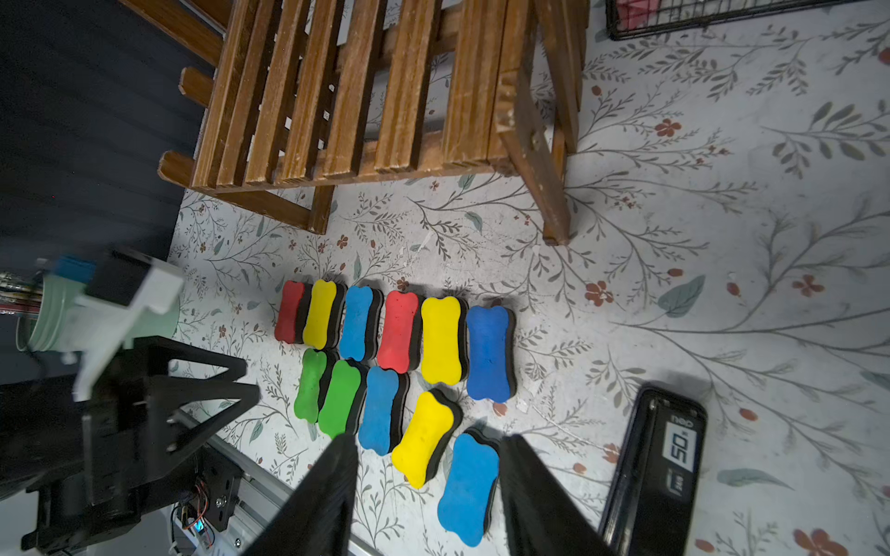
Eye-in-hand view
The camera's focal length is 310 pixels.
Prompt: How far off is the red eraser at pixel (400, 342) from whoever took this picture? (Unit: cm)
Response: about 29.7 centimetres

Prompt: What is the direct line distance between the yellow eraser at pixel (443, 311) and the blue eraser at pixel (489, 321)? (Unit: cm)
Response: about 4.5 centimetres

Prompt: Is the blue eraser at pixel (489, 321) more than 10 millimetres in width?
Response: yes

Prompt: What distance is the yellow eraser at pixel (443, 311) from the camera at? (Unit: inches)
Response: about 11.1 inches

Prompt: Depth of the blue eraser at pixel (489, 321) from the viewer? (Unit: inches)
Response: about 10.1 inches

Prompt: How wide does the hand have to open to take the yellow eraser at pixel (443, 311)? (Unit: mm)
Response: about 38 millimetres

